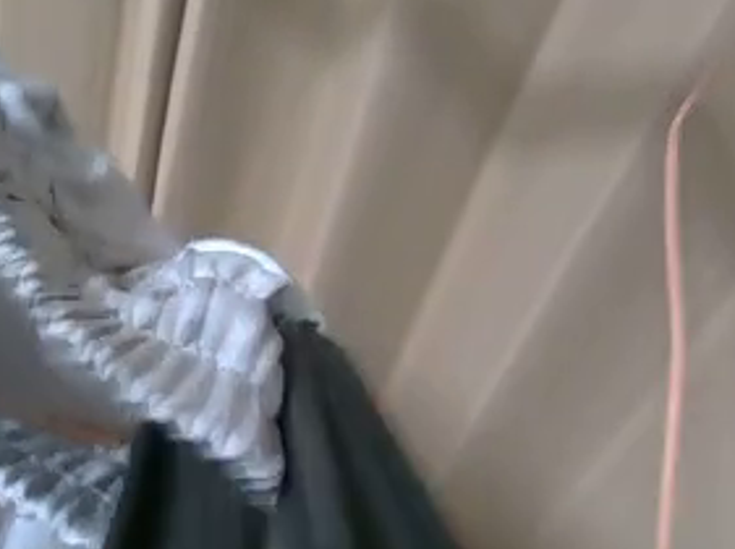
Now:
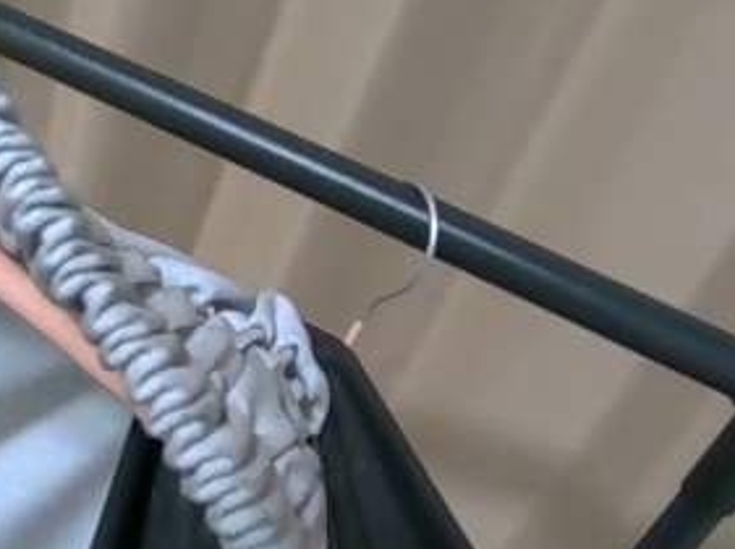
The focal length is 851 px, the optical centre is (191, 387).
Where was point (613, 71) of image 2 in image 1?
out of view
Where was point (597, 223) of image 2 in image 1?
out of view
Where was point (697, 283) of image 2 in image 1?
out of view
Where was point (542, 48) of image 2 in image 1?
out of view
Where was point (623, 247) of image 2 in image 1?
out of view
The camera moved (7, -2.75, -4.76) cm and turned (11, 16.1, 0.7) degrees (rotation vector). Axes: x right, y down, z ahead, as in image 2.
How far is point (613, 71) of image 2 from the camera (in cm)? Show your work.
In image 1: out of view, so can't triangulate
Estimated depth: about 48.7 cm
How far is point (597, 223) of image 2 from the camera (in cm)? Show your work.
In image 1: out of view, so can't triangulate
Estimated depth: about 55.4 cm
